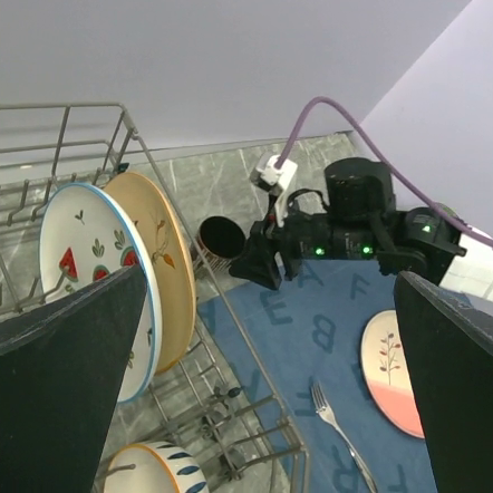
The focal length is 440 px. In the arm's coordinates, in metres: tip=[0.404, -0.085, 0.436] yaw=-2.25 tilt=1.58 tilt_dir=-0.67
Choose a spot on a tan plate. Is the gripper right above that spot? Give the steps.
Tan plate: at (134, 191)
Where the gripper would land: (81, 479)
Gap right in the picture ≈ -0.043 m (measured in the arm's xy plane; from this camera angle, the point appears right of the landing spot)
Gap up in the picture ≈ 0.207 m
Picture right, in the arm's axes = (cos(yaw), sin(yaw)) = (cos(-2.25), sin(-2.25)) = (-0.628, -0.778)
Picture up, in the arm's axes = (-sin(yaw), cos(yaw)) = (0.778, -0.628)
Move = gap right · picture right + gap up · picture up = -0.043 · (-0.628, -0.778) + 0.207 · (0.778, -0.628) = (0.188, -0.097) m
Goal = tip + move = (0.404, -0.085) + (0.188, -0.097) = (0.592, -0.182) m
Length of the move = √(0.188² + (-0.097)²) = 0.212 m
Lined up (within 0.02 m)? 0.212 ≥ 0.02, so no
